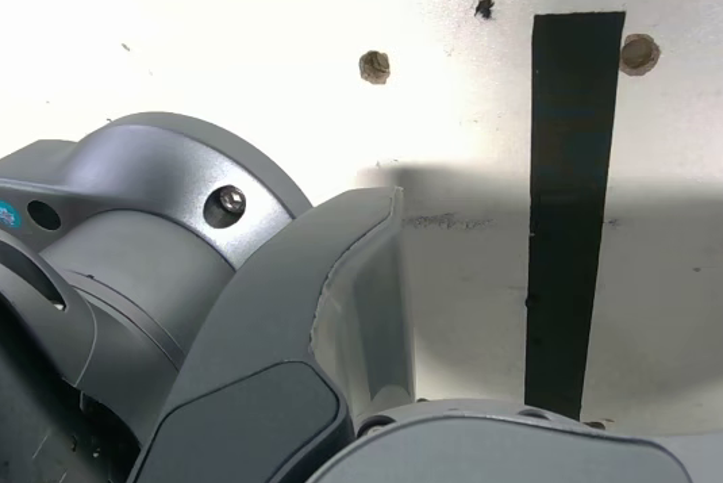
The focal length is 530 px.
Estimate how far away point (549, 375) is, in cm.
18.6
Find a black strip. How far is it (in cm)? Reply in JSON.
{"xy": [572, 207], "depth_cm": 14.7}
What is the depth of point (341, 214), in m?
0.108
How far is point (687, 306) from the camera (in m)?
0.155
